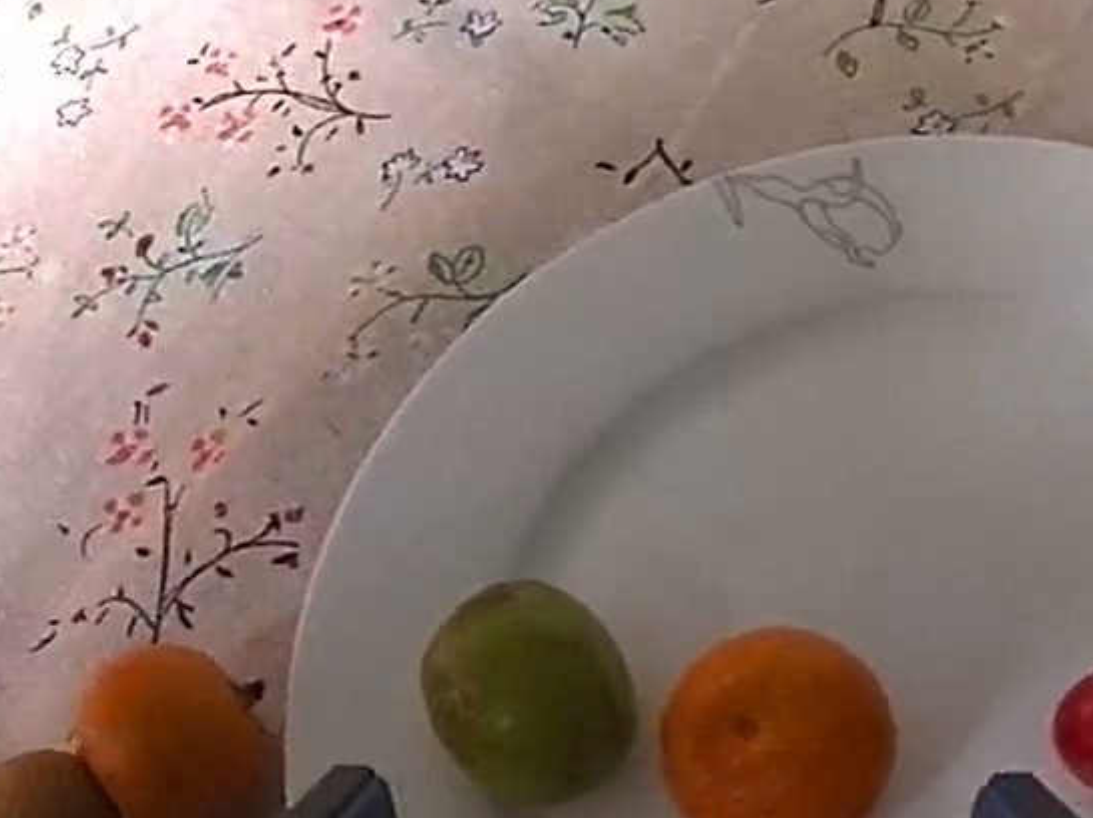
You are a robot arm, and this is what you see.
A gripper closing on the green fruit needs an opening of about 0.03 m.
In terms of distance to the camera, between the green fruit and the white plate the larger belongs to the white plate.
